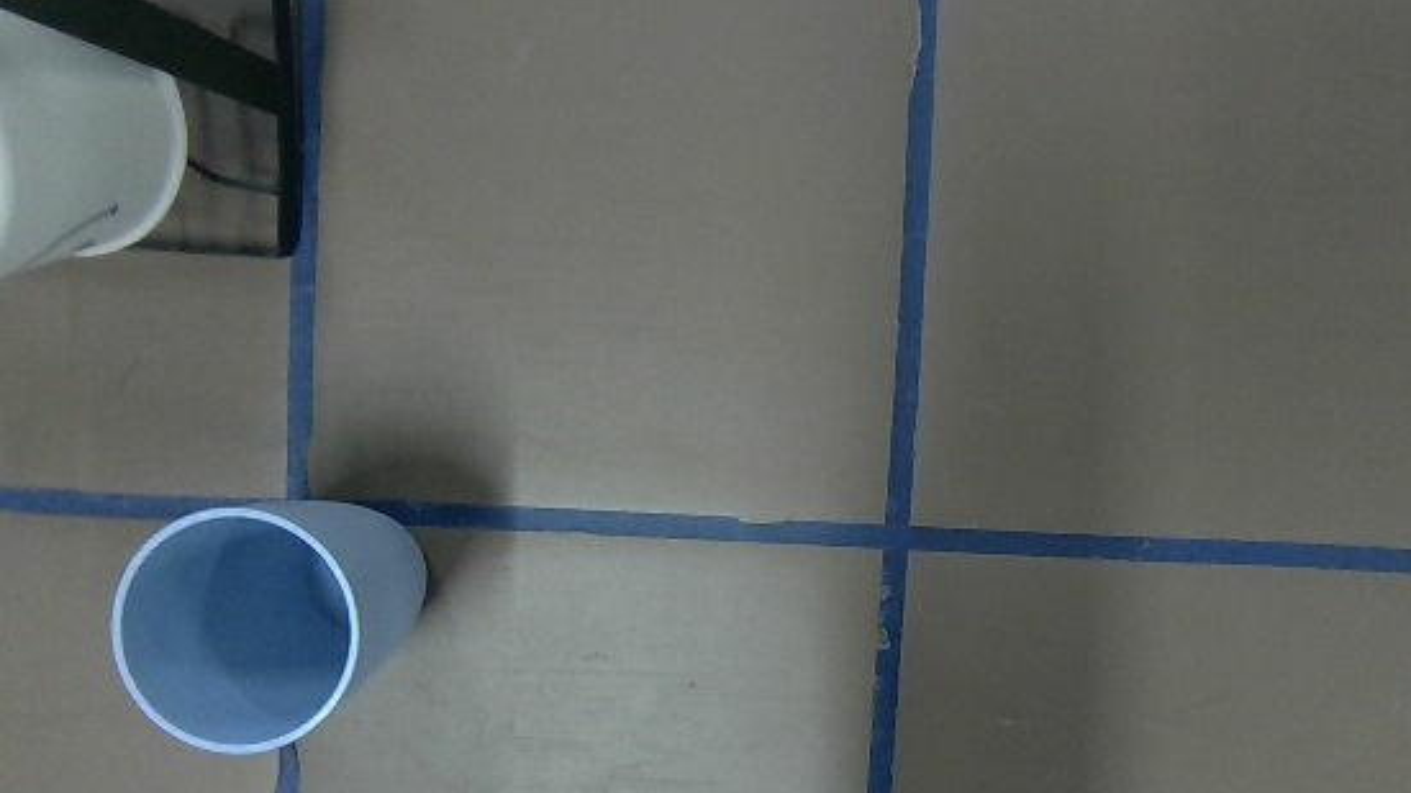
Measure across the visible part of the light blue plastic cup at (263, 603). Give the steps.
True span ≈ 9.6 cm
Opposite edges: (150, 717), (358, 508)
Apparent span = √((358 - 150)² + (717 - 508)²) = 295 px
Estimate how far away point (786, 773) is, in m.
0.489
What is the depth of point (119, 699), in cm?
48.6
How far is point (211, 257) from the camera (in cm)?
47.3
